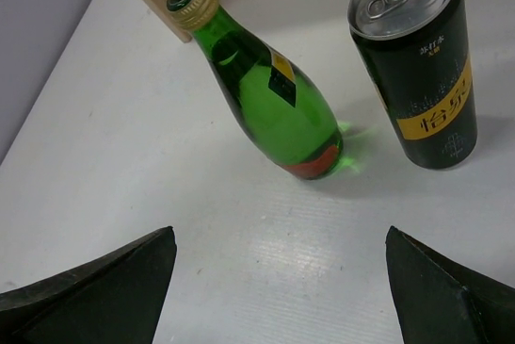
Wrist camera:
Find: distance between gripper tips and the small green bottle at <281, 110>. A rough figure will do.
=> About 14 centimetres straight-line.
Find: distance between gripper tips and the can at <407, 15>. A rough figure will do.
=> About 13 centimetres straight-line.
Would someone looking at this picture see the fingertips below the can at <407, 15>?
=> Yes.
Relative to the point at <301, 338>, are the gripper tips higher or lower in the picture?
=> The gripper tips are higher in the picture.
